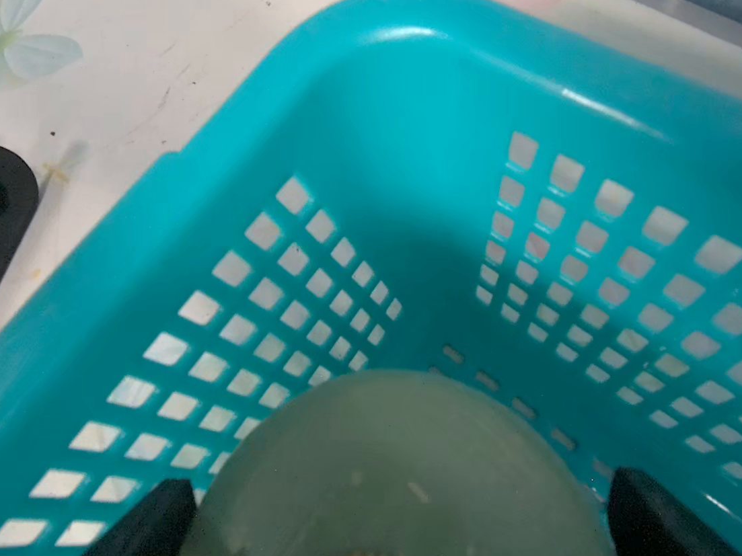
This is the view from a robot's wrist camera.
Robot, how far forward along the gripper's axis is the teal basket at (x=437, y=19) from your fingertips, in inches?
around 1.8 inches
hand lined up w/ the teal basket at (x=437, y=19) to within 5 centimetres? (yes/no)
no
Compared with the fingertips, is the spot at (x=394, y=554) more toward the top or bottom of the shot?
bottom
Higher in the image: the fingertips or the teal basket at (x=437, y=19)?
the teal basket at (x=437, y=19)
